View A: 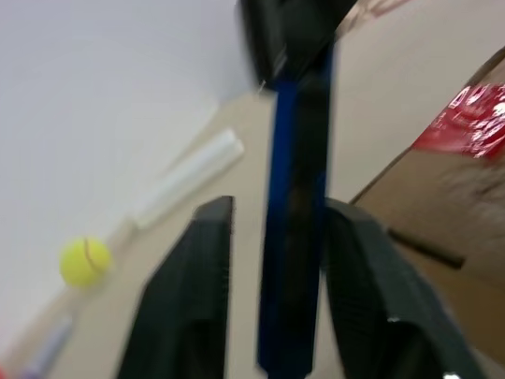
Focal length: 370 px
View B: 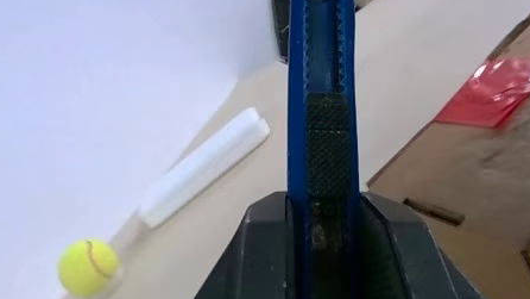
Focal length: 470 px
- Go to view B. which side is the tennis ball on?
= left
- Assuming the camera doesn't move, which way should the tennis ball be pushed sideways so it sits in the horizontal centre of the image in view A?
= right
